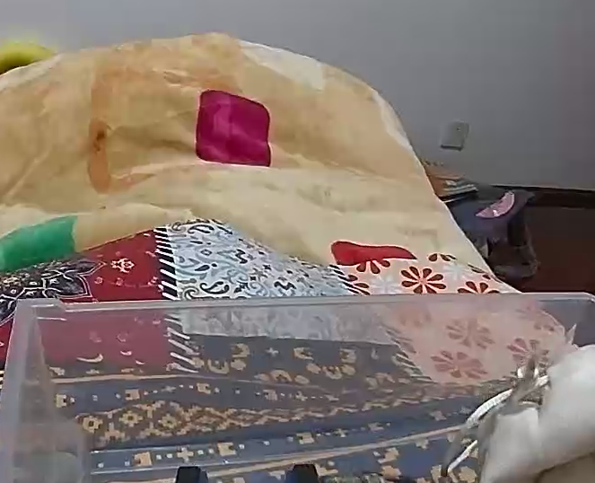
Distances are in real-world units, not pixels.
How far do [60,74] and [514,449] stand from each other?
59.4cm

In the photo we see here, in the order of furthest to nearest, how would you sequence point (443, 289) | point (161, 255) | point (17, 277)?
point (443, 289)
point (161, 255)
point (17, 277)

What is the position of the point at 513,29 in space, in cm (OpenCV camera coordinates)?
(67.8, -69.0, 156.2)

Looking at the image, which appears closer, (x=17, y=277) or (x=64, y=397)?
(x=64, y=397)

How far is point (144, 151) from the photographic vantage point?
1.821ft

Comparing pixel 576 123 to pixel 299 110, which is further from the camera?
pixel 576 123

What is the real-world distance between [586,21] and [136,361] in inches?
76.67

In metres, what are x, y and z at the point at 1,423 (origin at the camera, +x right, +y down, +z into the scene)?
(-0.078, 0.045, 0.124)

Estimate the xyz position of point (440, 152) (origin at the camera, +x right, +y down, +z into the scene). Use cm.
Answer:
(45.7, -29.7, 173.0)

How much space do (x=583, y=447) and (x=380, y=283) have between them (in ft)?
1.120

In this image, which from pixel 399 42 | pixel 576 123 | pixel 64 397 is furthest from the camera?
pixel 576 123

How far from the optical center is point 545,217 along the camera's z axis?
1902 mm

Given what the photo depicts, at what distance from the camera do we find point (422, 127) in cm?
166.2

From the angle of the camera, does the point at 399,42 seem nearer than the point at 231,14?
No

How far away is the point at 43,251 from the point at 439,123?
148.4 cm

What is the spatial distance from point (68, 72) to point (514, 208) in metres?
1.128

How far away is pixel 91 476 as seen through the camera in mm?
195

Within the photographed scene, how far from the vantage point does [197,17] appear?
4.261ft

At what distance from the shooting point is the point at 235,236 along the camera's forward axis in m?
0.414

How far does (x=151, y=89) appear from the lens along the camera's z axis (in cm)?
57.4

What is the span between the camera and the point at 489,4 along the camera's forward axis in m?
1.494

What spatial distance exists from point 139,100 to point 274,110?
0.505 feet

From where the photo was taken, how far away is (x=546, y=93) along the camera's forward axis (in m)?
1.725
